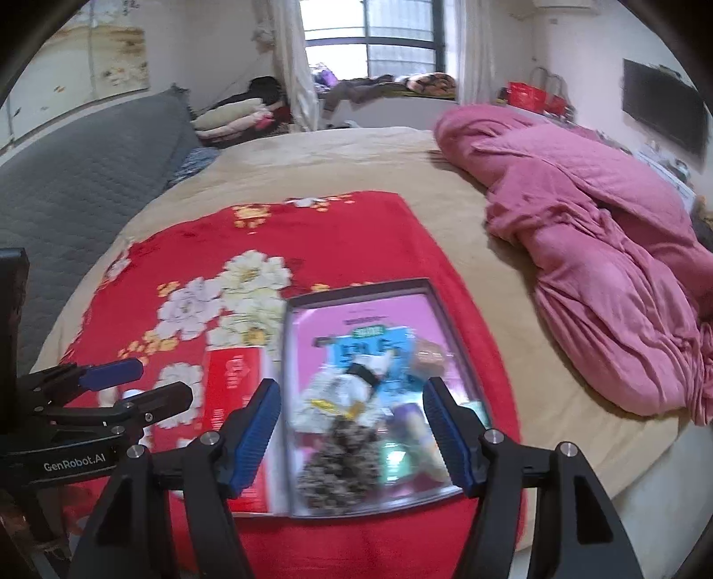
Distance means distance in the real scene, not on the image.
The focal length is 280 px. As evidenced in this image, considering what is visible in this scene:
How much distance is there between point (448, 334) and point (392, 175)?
0.66 meters

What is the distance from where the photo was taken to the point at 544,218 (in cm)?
38.0

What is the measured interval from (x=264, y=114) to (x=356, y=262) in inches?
67.71

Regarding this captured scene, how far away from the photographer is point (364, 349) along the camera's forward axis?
0.37 m

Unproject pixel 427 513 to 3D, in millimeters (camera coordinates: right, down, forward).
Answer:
(76, 208, 217)

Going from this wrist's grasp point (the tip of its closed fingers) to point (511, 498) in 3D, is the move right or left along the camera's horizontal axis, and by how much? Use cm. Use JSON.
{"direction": "right", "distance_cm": 3.9}

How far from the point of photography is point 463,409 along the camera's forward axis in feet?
0.30

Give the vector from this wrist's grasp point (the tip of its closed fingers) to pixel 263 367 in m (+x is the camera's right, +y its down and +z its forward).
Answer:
(-0.096, 0.023, 0.143)

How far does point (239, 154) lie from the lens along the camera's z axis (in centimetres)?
123.3

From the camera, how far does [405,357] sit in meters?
0.35

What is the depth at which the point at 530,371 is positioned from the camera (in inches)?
12.73

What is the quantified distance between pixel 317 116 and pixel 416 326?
2.32 metres

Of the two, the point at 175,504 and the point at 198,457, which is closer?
the point at 198,457

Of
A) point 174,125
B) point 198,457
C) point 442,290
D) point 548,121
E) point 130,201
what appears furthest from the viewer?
point 174,125

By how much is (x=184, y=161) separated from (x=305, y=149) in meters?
0.79

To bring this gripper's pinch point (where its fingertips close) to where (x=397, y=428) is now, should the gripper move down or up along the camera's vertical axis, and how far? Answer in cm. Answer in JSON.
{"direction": "down", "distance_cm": 8.3}

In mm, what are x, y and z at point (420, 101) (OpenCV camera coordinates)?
(689, -2179, 2159)

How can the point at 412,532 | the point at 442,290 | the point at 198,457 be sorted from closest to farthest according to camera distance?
the point at 198,457
the point at 412,532
the point at 442,290

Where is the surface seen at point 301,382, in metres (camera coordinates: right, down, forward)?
(-0.067, 0.092, 0.341)

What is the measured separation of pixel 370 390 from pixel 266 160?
3.849 feet

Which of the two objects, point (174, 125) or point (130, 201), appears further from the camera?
point (174, 125)

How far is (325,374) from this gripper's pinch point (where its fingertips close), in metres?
0.21

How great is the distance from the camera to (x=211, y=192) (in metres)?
0.86

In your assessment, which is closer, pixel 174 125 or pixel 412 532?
pixel 412 532

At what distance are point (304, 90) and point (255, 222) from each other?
2.05m

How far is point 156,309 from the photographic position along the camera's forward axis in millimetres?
453

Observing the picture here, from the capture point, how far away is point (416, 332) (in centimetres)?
37.9
